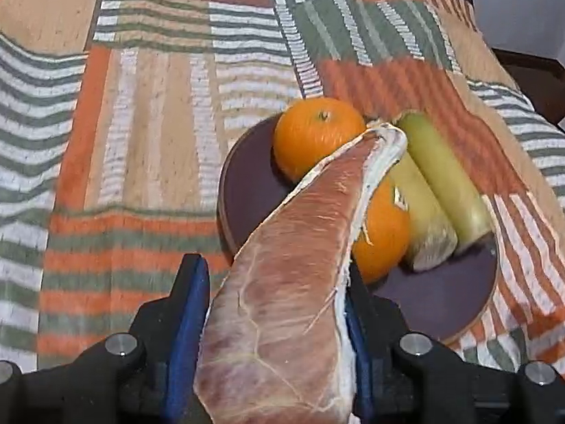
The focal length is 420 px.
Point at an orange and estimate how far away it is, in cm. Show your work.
Pixel: (313, 128)
Edge pixels: (274, 159), (347, 103)
Apparent size = sqrt((347 - 274)^2 + (159 - 103)^2) = 92 px
True size ≈ 6.0 cm
Depth = focal length * true size / apparent size = 420 * 6.0 / 92 = 27.4 cm
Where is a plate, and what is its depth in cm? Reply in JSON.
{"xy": [442, 298], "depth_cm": 23.7}
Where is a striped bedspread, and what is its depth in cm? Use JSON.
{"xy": [27, 190], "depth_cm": 23.6}
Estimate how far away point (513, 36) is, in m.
1.761
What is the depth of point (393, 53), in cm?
43.0
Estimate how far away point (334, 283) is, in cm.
9.7
